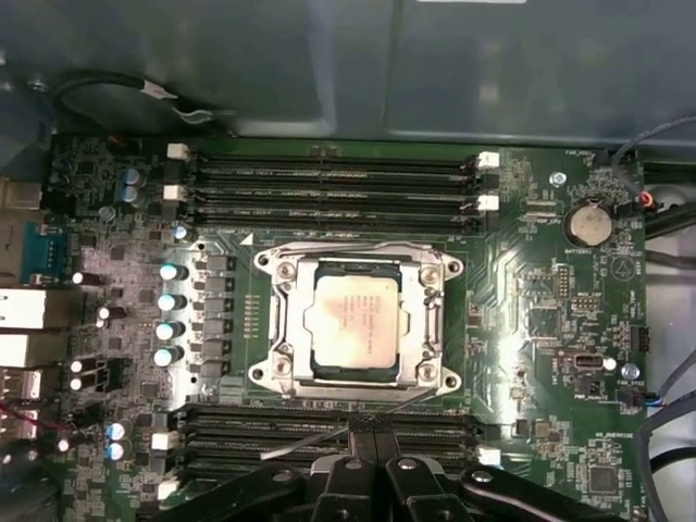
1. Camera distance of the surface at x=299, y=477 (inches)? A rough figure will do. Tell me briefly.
The estimated depth of the surface at x=299, y=477 from the camera is 4 in.
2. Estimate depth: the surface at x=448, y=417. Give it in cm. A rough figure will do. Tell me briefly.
Seen from the camera, the surface at x=448, y=417 lies at a depth of 20 cm.
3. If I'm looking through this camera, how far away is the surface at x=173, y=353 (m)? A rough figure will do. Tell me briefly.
The depth of the surface at x=173, y=353 is 0.21 m.
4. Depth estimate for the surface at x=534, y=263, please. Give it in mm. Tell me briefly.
The surface at x=534, y=263 appears at a camera distance of 214 mm.
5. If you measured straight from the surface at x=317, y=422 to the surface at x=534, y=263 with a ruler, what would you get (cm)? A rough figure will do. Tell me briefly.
The distance from the surface at x=317, y=422 to the surface at x=534, y=263 is 13 cm.
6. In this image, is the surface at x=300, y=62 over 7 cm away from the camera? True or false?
true
